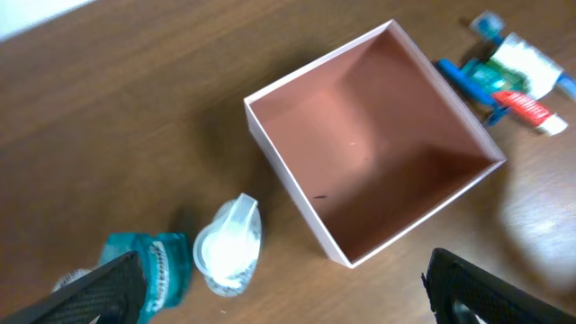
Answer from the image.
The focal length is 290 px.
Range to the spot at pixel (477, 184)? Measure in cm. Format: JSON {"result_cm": 37.7}
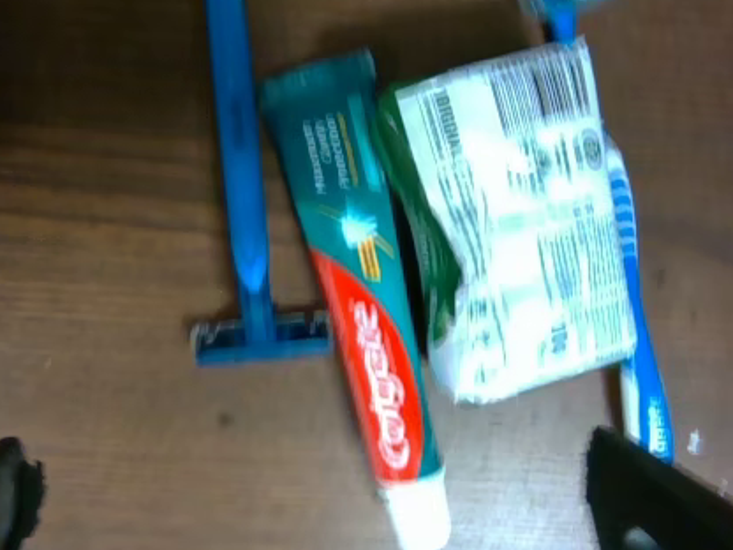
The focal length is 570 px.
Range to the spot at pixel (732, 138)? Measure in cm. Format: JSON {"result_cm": 19.1}
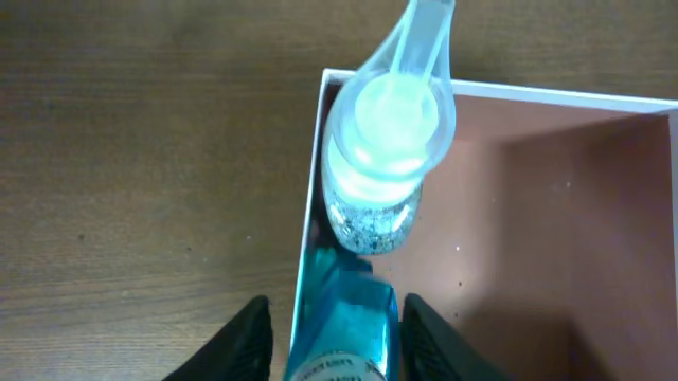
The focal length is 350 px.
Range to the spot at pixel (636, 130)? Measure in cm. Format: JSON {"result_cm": 19.6}
